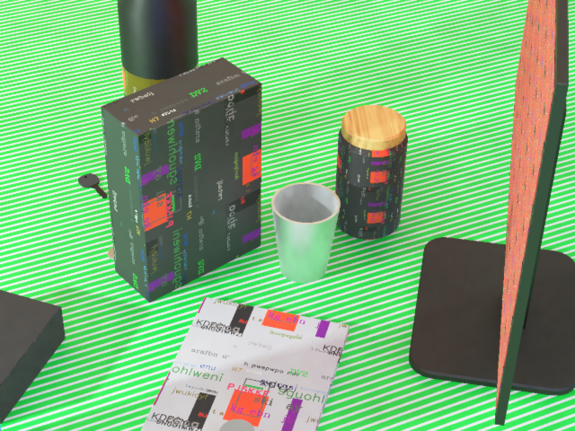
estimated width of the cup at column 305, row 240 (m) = 0.06
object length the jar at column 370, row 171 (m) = 0.15
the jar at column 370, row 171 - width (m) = 0.07
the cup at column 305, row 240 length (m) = 0.11
